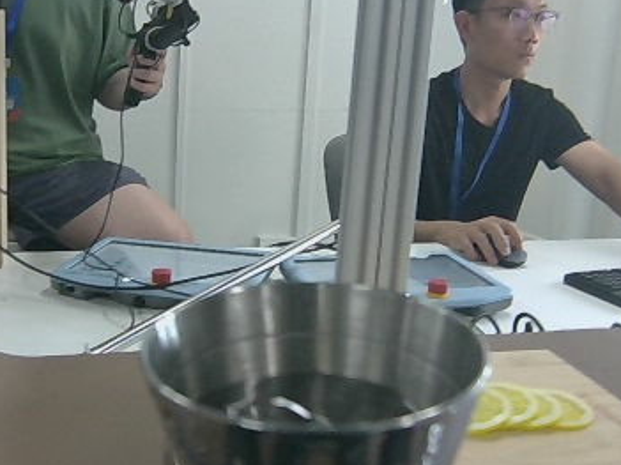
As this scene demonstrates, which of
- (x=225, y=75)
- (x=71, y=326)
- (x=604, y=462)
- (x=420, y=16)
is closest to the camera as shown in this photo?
(x=604, y=462)

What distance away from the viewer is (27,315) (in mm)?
1060

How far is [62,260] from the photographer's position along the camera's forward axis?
130.9 centimetres

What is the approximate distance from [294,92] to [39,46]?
123.3cm

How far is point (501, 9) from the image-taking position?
5.609 feet

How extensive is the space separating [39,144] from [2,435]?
3.613 feet

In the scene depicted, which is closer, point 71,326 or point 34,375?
point 34,375

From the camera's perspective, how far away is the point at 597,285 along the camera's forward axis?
4.363 feet

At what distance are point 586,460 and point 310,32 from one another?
7.376ft

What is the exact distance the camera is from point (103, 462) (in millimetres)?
541

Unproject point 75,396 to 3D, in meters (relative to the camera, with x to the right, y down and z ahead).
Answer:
(-0.181, 0.127, 0.627)

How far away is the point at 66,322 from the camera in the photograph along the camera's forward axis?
41.29 inches

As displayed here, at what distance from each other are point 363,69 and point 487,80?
116.5 centimetres

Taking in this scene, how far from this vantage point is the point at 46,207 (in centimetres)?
153.5

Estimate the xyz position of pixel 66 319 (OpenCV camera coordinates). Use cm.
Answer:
(-32.0, 11.4, 106.3)

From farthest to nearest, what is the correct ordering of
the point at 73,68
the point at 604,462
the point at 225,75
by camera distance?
the point at 225,75 → the point at 73,68 → the point at 604,462

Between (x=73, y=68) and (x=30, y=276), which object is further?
(x=73, y=68)

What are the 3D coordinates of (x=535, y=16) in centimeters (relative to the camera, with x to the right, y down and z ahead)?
(46.0, -44.4, 171.5)

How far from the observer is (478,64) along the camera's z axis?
1791mm

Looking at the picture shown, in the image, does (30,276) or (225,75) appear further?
(225,75)

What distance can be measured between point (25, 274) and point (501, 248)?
0.788 meters

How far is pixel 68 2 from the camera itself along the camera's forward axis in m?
1.594

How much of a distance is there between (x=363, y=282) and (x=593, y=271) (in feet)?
2.509
